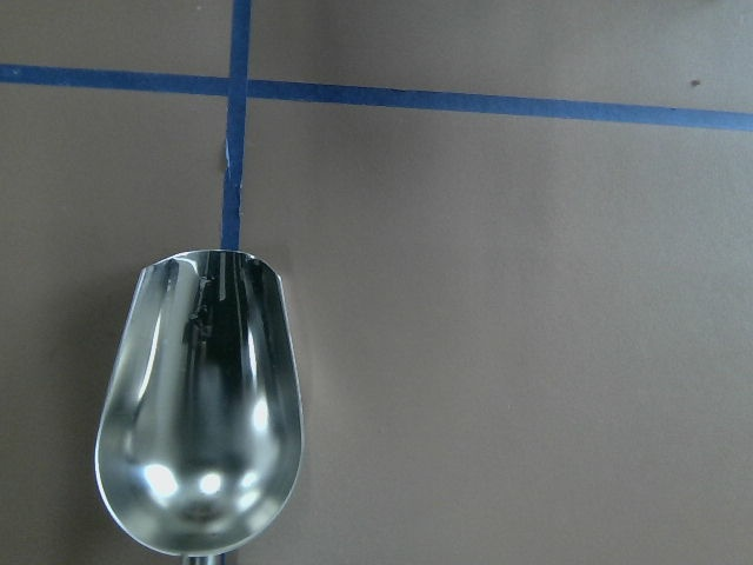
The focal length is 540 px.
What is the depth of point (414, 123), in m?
0.306
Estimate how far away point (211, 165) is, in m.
0.299
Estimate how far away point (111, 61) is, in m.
0.295
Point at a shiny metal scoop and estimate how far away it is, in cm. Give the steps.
Position in the image: (200, 412)
Endpoints: (105, 403), (300, 403)
Size in the image = 300 - 105 = 195 px
Actual size: about 9.5 cm
Distance = focal length * actual size / size in the image = 540 * 9.5 / 195 = 26.3 cm
